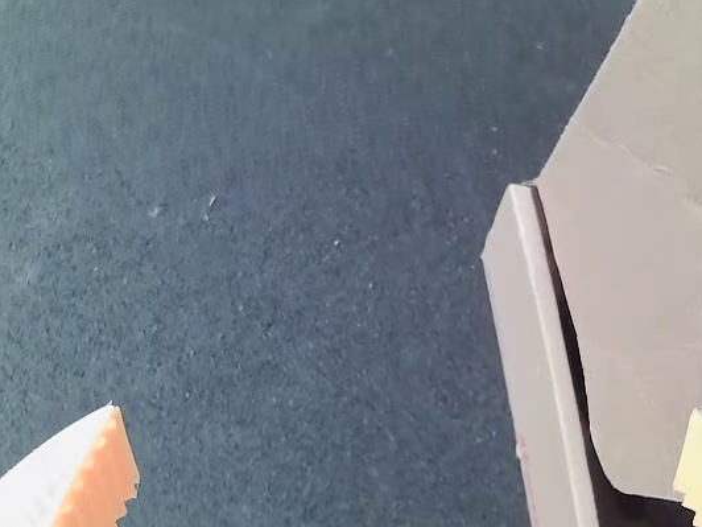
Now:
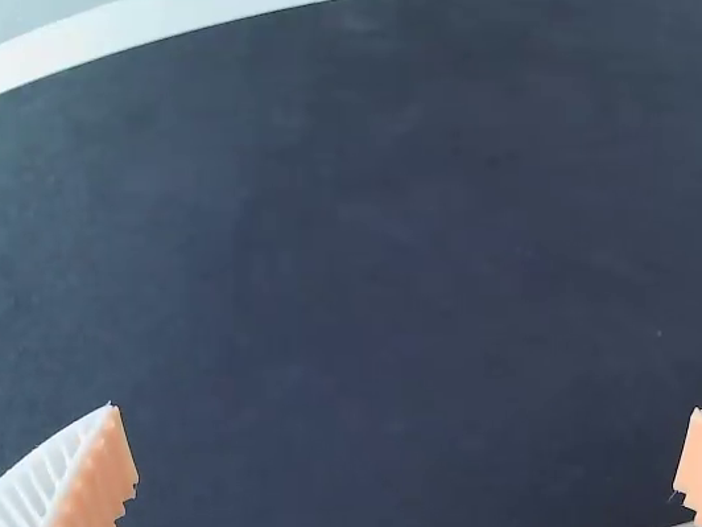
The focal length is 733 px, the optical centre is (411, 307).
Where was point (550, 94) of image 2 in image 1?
out of view
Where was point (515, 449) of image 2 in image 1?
[489, 42]
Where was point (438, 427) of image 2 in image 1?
[376, 12]
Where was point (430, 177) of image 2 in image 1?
out of view
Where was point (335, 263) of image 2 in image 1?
out of view
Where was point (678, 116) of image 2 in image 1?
out of view
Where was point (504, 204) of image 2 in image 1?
out of view
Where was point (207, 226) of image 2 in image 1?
out of view
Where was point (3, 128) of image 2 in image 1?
out of view
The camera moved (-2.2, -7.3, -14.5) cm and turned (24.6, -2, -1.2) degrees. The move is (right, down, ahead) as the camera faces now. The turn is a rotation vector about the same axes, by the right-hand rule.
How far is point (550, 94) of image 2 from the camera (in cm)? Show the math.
Match in image 1: out of view, so can't triangulate
Estimated depth ~ 68.1 cm
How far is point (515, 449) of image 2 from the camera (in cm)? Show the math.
Match in image 1: (489, 42)
Lens distortion: too large to triangulate
Estimated depth ~ 47.4 cm
